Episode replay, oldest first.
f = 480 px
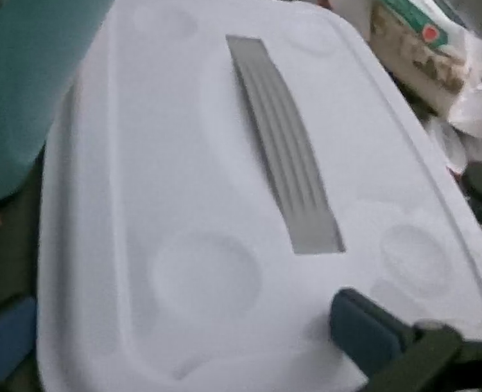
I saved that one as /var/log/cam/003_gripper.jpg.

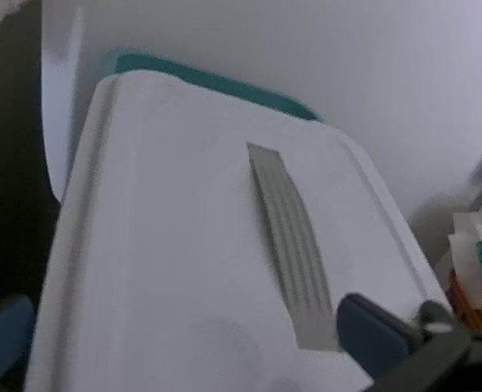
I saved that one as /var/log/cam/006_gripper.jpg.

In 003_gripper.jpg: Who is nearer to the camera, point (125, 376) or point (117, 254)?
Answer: point (125, 376)
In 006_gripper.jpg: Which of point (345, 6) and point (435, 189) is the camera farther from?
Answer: point (435, 189)
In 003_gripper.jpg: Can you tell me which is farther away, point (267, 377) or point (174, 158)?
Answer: point (174, 158)
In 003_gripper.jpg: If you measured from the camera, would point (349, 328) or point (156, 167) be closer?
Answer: point (349, 328)
